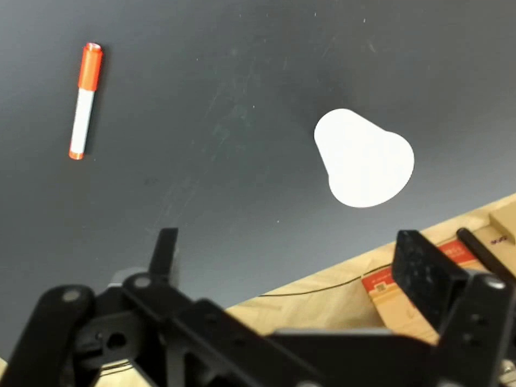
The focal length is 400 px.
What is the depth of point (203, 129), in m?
0.50
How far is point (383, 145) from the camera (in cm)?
39.9
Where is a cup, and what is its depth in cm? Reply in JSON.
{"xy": [365, 161], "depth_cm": 40.6}
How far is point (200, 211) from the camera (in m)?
0.57
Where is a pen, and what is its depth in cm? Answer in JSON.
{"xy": [85, 103], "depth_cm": 45.9}
